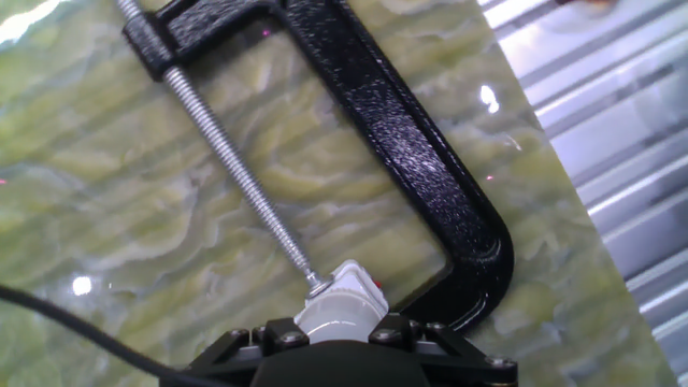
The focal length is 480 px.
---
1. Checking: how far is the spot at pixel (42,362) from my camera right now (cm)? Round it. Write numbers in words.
thirty-five centimetres
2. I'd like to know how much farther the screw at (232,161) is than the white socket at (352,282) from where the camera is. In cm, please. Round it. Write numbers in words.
five centimetres
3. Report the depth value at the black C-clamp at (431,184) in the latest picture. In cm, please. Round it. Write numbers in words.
thirty-two centimetres
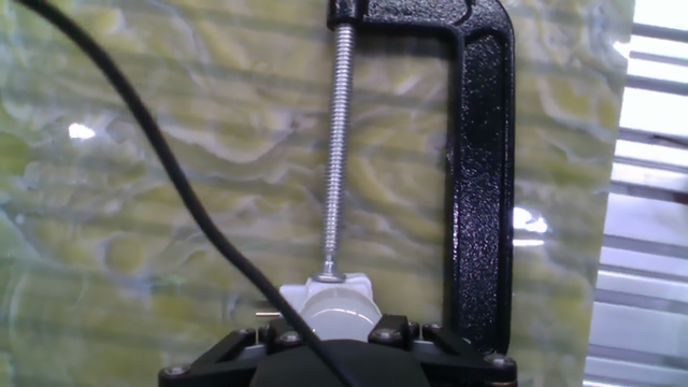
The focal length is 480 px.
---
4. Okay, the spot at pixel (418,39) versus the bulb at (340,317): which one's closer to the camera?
the bulb at (340,317)
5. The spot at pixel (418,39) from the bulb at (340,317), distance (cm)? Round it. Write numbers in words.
twenty-two centimetres
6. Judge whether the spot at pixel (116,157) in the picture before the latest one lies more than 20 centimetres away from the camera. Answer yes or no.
yes
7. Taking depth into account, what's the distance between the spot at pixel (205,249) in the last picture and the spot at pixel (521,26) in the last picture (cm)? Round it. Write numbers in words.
twenty-eight centimetres
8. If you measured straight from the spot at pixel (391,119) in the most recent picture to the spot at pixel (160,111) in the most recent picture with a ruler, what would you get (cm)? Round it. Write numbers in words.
sixteen centimetres
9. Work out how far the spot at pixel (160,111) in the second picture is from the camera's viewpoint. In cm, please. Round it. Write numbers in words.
thirty-five centimetres
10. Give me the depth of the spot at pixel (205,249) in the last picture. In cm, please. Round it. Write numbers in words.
thirty-four centimetres
